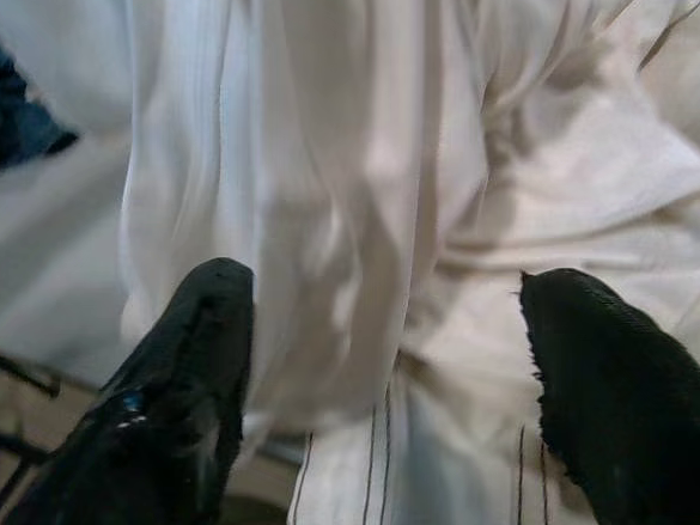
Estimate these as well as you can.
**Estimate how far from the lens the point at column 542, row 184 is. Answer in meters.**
0.162 m.

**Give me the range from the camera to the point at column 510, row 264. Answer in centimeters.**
15.4 cm.

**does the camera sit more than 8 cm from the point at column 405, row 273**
Yes.

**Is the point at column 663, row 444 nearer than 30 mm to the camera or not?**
No.

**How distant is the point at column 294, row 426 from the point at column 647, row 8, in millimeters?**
205 mm.

